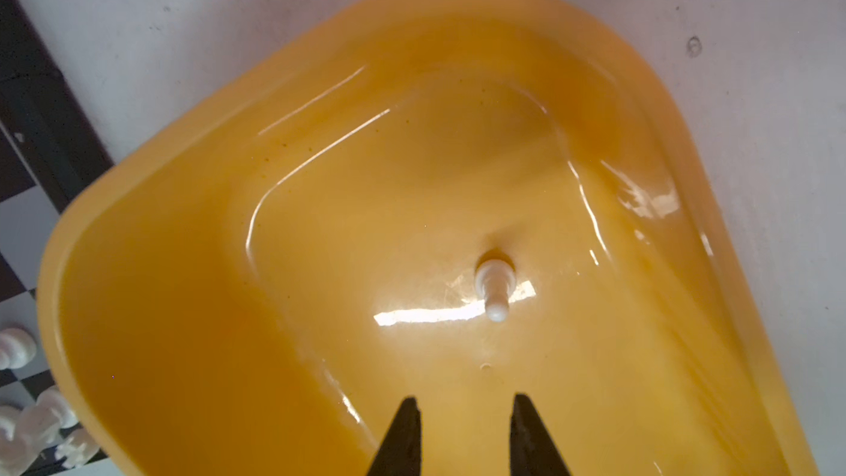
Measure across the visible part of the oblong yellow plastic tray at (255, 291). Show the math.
Physical size ≈ 15.5 cm
Edges: (43, 263), (738, 265)
Apparent size = sqrt((738 - 43)^2 + (265 - 263)^2) = 695 px
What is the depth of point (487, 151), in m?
0.141
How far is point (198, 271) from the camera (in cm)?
14.1
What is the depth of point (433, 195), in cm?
14.7
